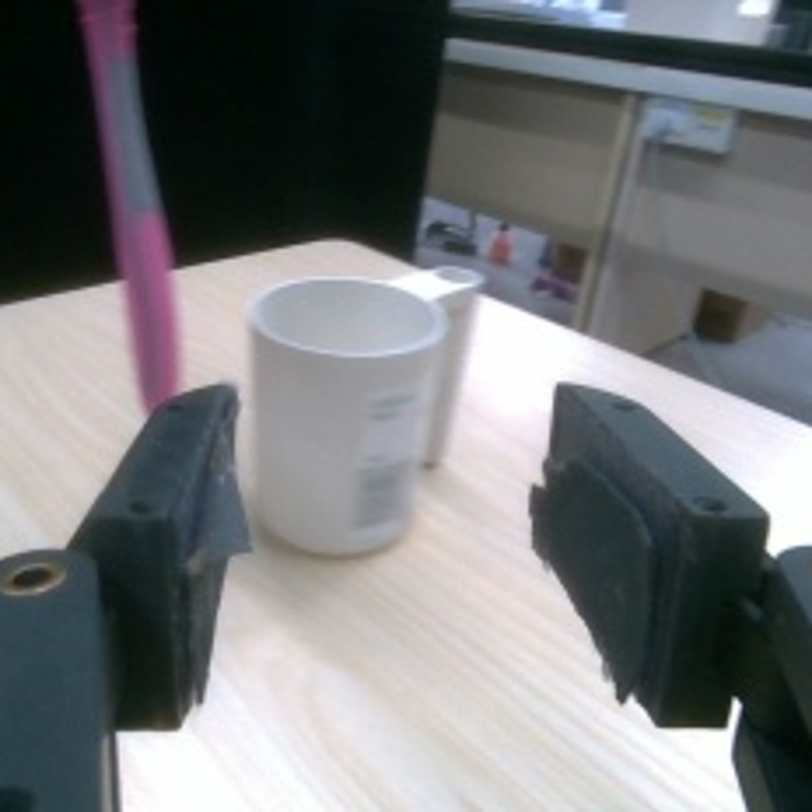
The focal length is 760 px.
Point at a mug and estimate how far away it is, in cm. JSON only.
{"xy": [348, 407], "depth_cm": 27.8}
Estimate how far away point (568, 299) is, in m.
2.278
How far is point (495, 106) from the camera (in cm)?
179.7
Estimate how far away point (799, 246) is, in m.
1.455
